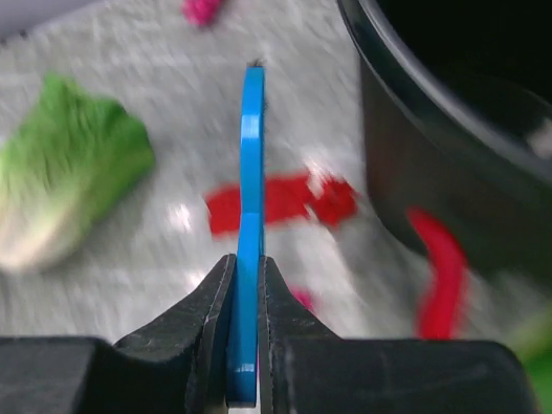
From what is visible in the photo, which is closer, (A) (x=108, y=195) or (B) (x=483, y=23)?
(B) (x=483, y=23)

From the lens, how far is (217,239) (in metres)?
0.391

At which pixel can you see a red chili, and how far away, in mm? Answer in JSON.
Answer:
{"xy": [443, 269], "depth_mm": 195}

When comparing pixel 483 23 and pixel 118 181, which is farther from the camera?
pixel 118 181

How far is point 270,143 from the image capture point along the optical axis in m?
0.407

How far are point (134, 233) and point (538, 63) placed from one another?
377 millimetres

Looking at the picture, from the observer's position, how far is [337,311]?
0.359 m

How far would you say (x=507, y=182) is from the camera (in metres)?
0.118

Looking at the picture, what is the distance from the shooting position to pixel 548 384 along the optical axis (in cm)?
23.2

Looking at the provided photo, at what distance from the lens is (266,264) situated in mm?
127

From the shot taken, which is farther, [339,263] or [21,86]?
[21,86]

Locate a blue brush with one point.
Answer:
(251,175)

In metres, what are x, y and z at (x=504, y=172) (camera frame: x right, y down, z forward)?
(0.063, -0.010, 0.116)

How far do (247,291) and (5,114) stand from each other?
0.480 metres

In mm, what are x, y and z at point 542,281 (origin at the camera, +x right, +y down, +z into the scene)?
(217, 61, 339)

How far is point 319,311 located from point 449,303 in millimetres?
171

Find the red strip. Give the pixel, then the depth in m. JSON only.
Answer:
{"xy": [276, 199], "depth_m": 0.389}

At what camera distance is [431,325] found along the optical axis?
21.0 centimetres

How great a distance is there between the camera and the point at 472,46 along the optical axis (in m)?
0.319

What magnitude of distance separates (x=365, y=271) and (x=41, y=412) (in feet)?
1.151
